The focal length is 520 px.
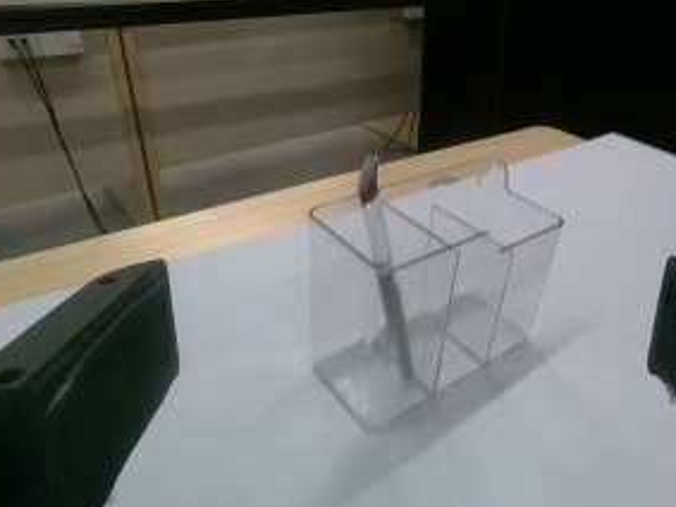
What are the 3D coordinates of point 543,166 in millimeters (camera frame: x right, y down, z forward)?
(219, -93, 540)

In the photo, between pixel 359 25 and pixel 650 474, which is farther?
pixel 359 25

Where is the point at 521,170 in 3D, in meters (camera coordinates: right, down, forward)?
(0.191, -0.086, 0.528)

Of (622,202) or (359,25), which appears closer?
(622,202)

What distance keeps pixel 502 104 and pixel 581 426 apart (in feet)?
4.600

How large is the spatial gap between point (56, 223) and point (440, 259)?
1651 mm

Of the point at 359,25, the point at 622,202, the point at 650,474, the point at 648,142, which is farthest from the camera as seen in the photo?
the point at 359,25

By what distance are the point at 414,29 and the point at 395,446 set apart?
5.789ft

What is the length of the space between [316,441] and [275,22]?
1451 mm

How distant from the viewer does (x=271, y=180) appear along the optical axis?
1861 mm

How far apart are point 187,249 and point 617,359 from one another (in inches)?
12.96

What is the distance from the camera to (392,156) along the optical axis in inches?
83.68

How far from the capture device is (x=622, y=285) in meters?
0.367

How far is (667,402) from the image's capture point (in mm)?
278

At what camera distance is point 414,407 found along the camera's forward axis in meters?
0.272

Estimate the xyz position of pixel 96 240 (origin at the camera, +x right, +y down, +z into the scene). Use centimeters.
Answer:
(-19.8, -1.1, 43.4)

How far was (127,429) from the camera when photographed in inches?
2.90

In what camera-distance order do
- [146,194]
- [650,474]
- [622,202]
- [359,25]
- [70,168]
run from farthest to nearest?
[359,25], [146,194], [70,168], [622,202], [650,474]

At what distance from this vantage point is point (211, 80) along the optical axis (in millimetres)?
1462

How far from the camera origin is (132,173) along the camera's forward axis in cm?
145.7

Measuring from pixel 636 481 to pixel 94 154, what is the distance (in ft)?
4.645

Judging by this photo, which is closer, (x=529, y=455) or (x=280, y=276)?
(x=529, y=455)

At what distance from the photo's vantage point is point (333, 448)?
0.254 m
